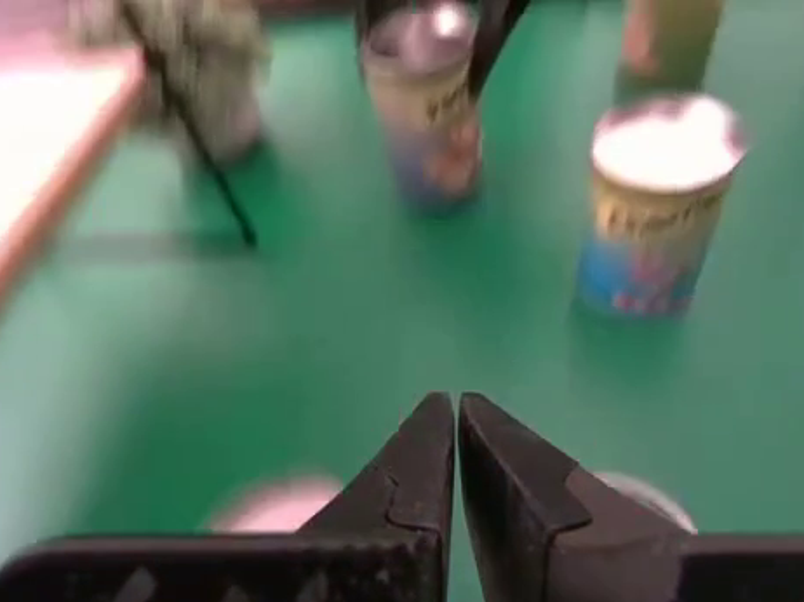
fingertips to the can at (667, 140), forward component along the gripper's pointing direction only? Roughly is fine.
About 181 millimetres
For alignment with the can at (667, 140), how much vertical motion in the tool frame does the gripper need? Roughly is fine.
Up 44 millimetres
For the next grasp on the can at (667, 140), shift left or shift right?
Right
